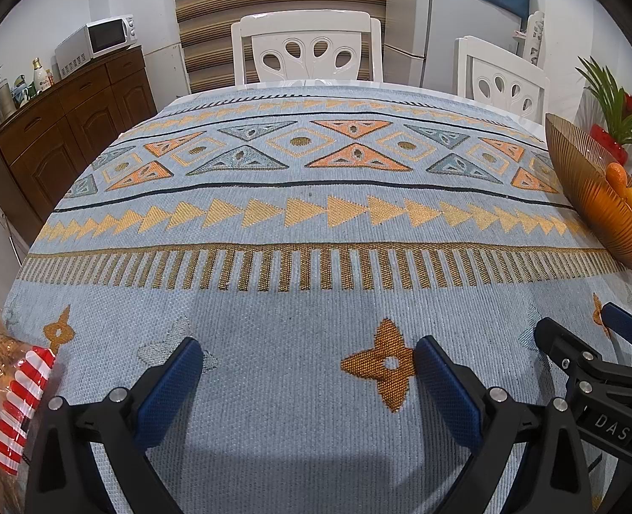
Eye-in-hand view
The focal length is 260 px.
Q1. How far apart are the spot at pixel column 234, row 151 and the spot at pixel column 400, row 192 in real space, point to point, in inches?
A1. Best guess: 5.8 in.

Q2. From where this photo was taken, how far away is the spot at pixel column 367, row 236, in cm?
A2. Maybe 15.3 cm.

